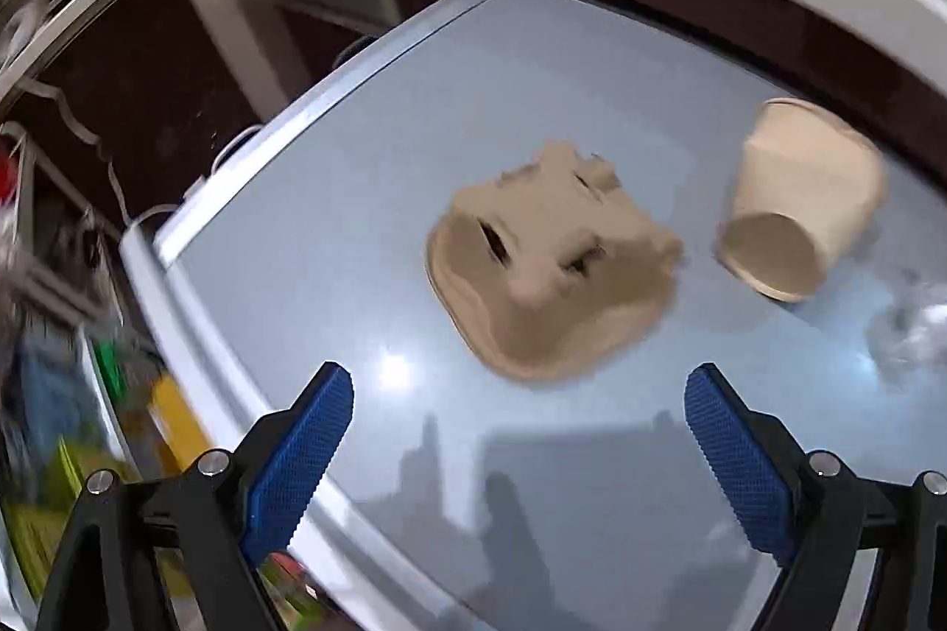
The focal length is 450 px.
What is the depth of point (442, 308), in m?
0.204
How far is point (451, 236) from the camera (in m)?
0.195
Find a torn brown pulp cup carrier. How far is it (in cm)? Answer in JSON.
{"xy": [554, 271], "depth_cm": 16.2}
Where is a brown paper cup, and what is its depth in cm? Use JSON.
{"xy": [801, 197], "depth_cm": 16.2}
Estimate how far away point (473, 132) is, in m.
0.256
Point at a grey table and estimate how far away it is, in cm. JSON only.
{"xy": [595, 473], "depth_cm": 16.3}
